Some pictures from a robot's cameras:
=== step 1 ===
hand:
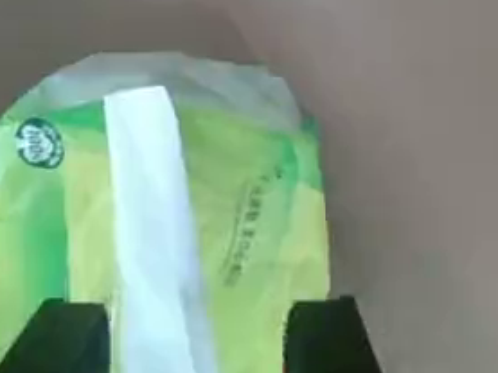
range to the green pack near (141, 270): 16.1 cm
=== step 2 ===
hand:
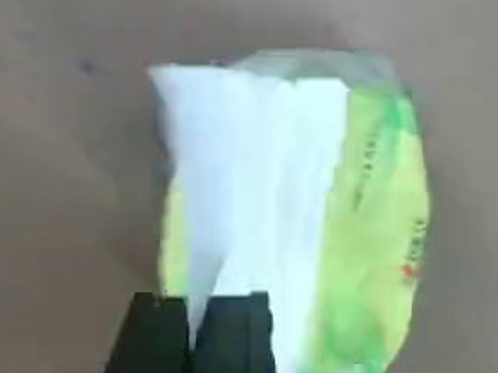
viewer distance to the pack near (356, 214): 29.5 cm
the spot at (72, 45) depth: 32.6 cm
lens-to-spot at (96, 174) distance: 34.2 cm
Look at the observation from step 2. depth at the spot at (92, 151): 33.9 cm
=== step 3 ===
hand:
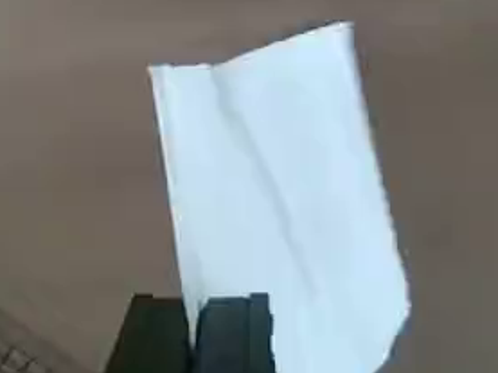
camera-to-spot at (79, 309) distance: 41.0 cm
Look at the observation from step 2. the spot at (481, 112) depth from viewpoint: 32.5 cm
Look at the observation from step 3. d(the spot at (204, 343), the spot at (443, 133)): 24.4 cm
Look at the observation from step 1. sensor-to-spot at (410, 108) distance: 24.0 cm
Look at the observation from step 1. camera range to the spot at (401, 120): 24.1 cm
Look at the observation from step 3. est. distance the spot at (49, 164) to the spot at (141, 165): 5.0 cm
